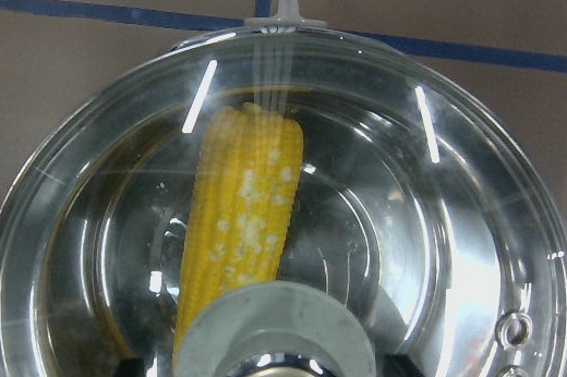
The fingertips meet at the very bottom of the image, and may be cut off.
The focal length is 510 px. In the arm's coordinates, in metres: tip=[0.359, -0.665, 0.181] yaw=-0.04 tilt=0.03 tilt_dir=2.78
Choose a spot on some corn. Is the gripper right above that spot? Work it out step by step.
Corn: at (248, 174)
Spot straight below the gripper: (261, 376)
Error right in the picture: about -0.002 m
Error up in the picture: about 0.058 m
Picture right, in the arm's axes = (cos(yaw), sin(yaw)) = (cos(-0.04), sin(-0.04)) = (0.999, -0.040)
Picture up, in the arm's axes = (-sin(yaw), cos(yaw)) = (0.040, 0.999)
Move = error right * picture right + error up * picture up = -0.002 * (0.999, -0.040) + 0.058 * (0.040, 0.999) = (0.000, 0.058) m
Target = tip + move = (0.359, -0.665) + (0.000, 0.058) = (0.359, -0.607) m
Distance to move = sqrt(0.000^2 + 0.058^2) = 0.058 m
Lined up (within 0.02 m)? 0.058 >= 0.02, so no
